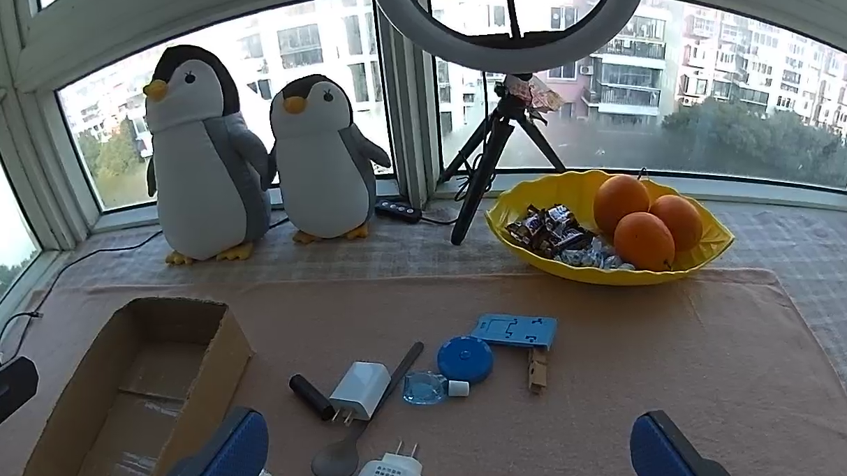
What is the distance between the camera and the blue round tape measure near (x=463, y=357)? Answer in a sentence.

The estimated depth of the blue round tape measure near (x=463, y=357) from the camera is 38.4 centimetres.

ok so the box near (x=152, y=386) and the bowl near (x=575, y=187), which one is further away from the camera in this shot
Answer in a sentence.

Of the box near (x=152, y=386) and the bowl near (x=575, y=187), the more remote from the camera is the bowl.

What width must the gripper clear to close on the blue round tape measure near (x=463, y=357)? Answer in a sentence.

The real width of the blue round tape measure near (x=463, y=357) is roughly 5.0 centimetres.

